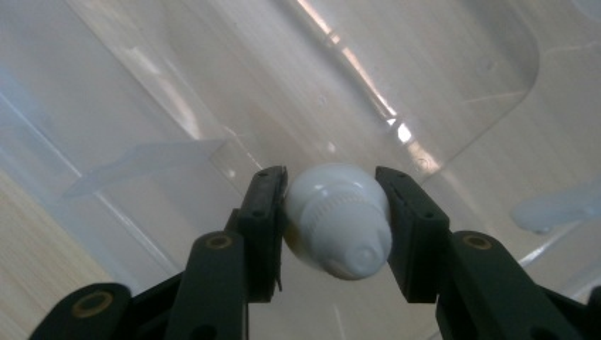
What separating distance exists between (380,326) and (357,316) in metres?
0.016

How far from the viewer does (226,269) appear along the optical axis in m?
0.060

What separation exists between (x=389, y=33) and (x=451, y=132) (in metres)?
0.066

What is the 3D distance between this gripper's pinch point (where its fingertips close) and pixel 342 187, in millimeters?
28

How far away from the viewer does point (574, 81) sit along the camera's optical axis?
171 millimetres

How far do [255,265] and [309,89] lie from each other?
0.120 metres

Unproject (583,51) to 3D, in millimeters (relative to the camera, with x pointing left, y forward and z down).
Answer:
(-156, 169, -65)

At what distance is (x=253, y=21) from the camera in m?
0.168

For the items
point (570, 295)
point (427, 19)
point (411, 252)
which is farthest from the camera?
point (570, 295)

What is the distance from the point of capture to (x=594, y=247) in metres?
0.185

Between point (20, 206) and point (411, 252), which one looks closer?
point (411, 252)

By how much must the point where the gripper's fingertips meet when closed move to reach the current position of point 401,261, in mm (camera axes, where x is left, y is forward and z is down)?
(-18, -33, 17)

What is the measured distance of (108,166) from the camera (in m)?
0.179

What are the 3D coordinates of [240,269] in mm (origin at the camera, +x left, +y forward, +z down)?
(12, 60, 20)

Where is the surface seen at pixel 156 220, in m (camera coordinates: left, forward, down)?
(0.085, 0.183, 0.030)

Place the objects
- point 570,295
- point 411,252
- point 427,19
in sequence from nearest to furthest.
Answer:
point 411,252 → point 427,19 → point 570,295

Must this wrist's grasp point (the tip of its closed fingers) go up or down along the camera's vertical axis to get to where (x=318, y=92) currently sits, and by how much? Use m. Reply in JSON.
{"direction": "up", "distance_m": 0.050}

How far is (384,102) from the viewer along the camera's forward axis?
0.173m

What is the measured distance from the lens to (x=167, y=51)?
0.170 m

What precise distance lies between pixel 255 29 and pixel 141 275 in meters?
0.161

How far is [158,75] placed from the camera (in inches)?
6.76

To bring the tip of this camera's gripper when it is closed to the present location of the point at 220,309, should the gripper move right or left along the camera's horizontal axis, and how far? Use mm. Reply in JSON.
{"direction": "left", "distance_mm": 22}

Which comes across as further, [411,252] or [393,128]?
[393,128]

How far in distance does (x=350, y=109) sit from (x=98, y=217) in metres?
0.162

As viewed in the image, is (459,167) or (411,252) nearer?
(411,252)

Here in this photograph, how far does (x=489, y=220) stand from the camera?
18.3cm

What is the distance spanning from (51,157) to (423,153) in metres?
0.216
